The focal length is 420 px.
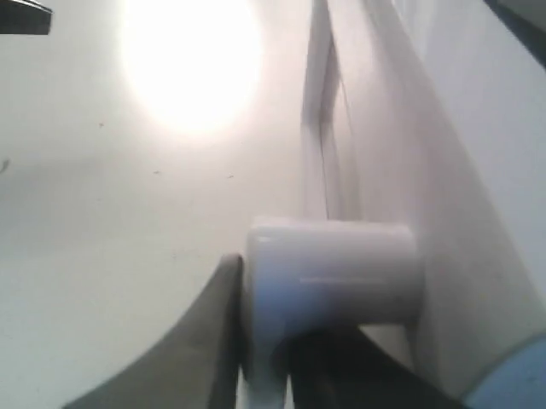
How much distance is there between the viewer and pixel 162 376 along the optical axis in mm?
64

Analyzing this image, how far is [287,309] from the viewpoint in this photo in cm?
7.9

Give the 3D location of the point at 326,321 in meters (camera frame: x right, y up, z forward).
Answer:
(0.010, -0.026, 0.080)

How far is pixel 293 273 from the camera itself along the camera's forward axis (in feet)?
0.262

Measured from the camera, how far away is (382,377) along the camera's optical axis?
0.221 ft

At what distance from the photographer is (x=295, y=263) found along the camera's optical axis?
0.265 feet

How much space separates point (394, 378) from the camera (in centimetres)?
6.7

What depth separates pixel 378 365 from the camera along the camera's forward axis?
72 mm

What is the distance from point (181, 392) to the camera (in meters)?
0.060

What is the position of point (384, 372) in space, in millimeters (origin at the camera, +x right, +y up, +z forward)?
(18, -30, 69)
